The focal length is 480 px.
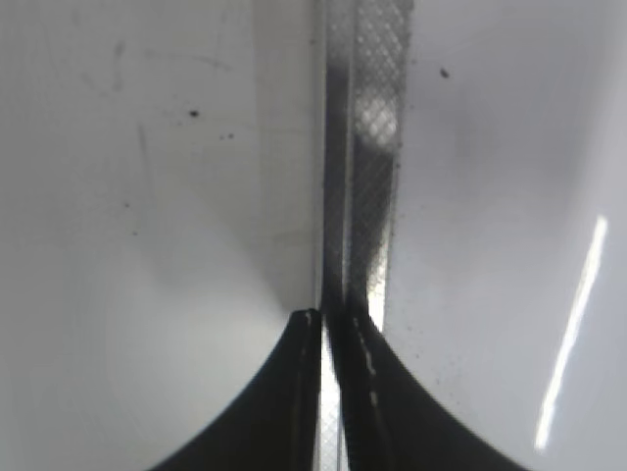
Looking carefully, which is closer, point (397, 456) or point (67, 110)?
point (397, 456)

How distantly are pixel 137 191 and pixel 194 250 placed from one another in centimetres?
2.0

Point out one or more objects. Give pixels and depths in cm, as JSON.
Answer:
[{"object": "metal frame strip", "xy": [362, 147], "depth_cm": 10.8}]

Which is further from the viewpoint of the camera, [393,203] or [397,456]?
[393,203]

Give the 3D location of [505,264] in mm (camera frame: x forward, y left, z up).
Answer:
(122, -48, -11)

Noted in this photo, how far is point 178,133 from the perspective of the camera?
0.10 meters

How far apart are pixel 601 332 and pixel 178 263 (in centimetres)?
11.4

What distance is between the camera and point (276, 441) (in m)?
0.07

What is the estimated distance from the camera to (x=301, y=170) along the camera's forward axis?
110mm

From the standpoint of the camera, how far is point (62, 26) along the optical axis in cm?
9.4

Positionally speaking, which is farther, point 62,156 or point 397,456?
point 62,156

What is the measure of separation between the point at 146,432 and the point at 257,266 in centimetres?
6.3

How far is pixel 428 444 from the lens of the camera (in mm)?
68

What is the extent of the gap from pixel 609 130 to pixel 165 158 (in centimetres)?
10.0

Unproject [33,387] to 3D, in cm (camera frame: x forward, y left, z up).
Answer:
(13.2, 7.6, -4.5)

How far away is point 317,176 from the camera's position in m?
0.11

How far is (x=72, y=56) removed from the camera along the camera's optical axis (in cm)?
9.7

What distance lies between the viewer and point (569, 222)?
118 millimetres
